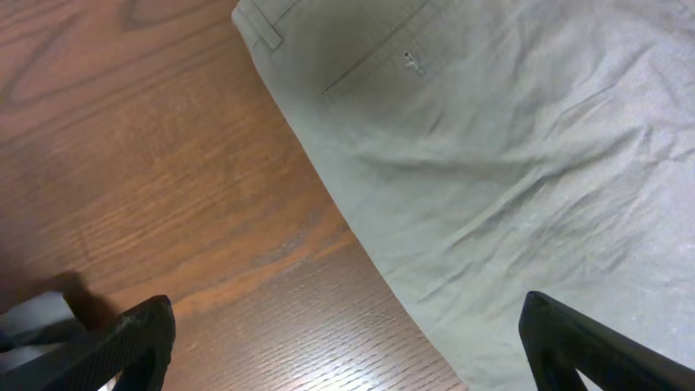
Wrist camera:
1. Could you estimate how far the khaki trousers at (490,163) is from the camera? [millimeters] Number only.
251
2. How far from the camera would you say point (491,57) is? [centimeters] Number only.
25.0
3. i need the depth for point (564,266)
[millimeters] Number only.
243
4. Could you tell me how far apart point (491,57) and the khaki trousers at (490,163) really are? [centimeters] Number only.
7.6
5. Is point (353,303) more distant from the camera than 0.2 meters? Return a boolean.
True
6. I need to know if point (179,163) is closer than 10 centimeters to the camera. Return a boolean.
False
